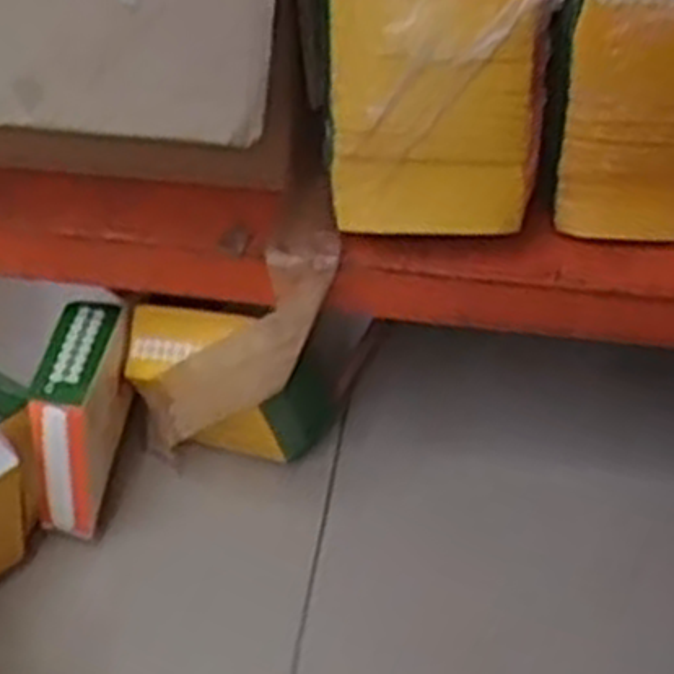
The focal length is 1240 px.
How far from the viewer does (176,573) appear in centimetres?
81.8

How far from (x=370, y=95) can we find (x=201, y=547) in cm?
33.2

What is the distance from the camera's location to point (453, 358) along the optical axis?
86.1cm

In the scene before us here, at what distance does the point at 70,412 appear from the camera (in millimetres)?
734

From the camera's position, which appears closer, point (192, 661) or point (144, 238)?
point (144, 238)

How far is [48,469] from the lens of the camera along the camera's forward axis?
761 mm

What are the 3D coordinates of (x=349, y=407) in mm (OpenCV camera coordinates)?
(9, 49, 863)

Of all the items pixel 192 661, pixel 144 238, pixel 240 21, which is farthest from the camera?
pixel 192 661

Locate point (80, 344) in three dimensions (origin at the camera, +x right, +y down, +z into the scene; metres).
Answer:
(-0.161, 0.005, 0.790)

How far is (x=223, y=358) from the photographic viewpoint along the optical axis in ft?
2.427

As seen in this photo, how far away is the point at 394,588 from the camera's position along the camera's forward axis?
852mm

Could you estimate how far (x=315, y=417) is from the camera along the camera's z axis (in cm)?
84.0

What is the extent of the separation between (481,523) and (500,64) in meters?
0.355

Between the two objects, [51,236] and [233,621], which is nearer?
[51,236]

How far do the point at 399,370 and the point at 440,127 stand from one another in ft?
0.798

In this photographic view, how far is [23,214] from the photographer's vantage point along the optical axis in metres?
0.749

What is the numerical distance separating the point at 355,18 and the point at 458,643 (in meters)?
0.433

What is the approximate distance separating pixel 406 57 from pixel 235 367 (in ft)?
0.678

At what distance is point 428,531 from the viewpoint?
86.3cm

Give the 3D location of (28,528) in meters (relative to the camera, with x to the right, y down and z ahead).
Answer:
(-0.192, 0.119, 0.781)

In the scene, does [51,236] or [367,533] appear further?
[367,533]

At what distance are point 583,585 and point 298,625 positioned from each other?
0.659 ft

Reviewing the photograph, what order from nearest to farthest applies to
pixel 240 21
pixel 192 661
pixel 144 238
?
1. pixel 240 21
2. pixel 144 238
3. pixel 192 661
